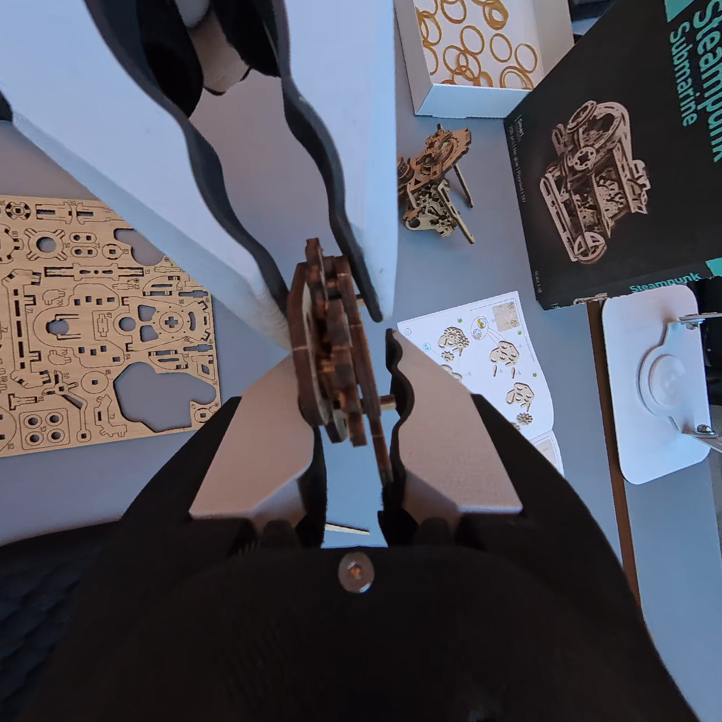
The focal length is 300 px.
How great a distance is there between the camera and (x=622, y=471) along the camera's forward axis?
34.7 cm

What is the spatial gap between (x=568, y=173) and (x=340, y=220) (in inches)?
11.90

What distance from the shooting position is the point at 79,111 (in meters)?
0.049

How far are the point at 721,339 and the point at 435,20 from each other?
125.2 centimetres

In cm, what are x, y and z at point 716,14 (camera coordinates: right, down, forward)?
(19.7, -19.3, 16.8)

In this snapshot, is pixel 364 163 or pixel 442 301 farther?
pixel 442 301

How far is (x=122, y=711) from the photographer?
0.038m

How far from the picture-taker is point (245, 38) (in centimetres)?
7.6

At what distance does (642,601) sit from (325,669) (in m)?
0.523

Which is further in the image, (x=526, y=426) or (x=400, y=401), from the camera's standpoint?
(x=526, y=426)

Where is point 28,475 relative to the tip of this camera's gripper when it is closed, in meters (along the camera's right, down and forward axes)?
(-0.214, 0.087, 0.043)

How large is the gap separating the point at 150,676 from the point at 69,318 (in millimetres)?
244

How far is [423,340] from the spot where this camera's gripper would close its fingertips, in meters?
0.141

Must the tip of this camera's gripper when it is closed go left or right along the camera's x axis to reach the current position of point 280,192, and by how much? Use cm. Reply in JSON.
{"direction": "left", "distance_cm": 6.4}

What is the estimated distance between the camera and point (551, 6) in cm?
30.5

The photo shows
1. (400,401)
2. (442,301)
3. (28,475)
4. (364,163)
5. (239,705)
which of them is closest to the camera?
(239,705)

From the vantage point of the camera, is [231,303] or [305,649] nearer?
[305,649]

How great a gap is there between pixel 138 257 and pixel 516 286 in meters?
0.334

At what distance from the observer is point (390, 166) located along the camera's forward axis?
6.3cm

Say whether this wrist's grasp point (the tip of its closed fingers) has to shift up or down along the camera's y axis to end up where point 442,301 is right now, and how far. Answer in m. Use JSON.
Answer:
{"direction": "up", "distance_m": 0.043}

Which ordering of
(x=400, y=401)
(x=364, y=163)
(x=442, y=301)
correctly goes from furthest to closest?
(x=442, y=301)
(x=400, y=401)
(x=364, y=163)

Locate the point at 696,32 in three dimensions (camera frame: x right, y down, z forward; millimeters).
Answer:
(195, -191, 176)

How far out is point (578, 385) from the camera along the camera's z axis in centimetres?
33.5

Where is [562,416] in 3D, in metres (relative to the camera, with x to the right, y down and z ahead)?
(0.218, 0.060, 0.327)

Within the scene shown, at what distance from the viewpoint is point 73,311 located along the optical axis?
203mm

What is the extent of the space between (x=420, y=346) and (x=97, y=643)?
259mm

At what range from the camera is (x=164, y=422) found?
219 millimetres
